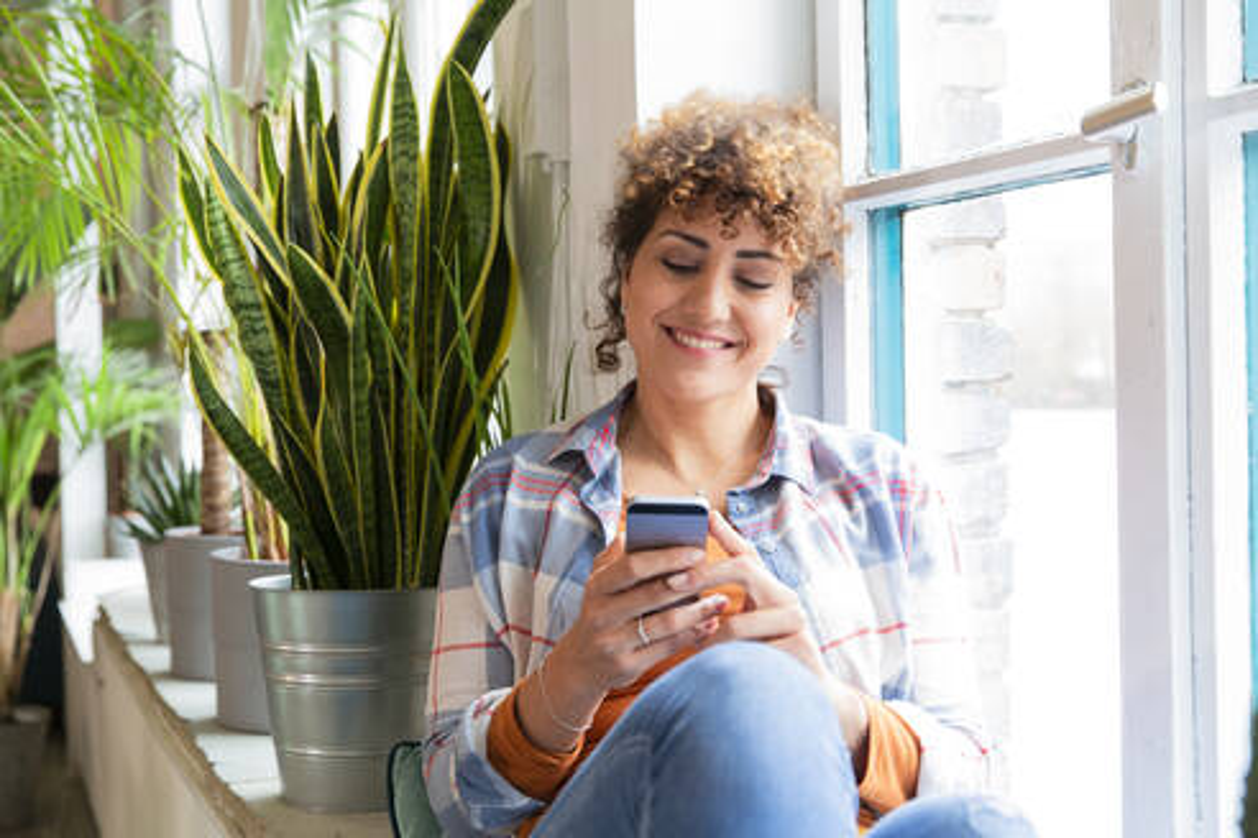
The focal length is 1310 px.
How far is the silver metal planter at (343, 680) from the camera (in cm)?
181.0
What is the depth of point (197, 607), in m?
2.756
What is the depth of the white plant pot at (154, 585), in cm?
319.7
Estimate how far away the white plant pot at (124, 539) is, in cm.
500.0
